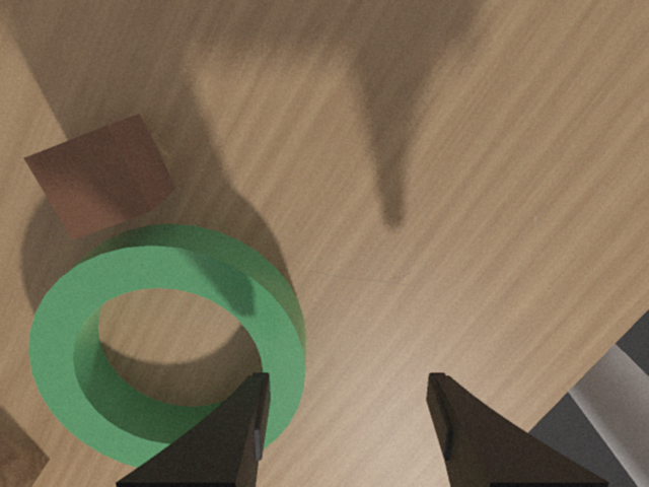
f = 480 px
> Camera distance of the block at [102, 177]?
approximately 15.8 cm
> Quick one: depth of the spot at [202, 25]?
approximately 16.9 cm
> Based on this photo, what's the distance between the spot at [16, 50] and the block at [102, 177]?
approximately 6.1 cm
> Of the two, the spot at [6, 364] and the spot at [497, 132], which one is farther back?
the spot at [6, 364]
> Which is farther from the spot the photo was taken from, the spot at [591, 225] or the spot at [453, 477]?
the spot at [591, 225]
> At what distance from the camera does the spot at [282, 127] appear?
approximately 18.3 cm
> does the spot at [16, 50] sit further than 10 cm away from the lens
yes
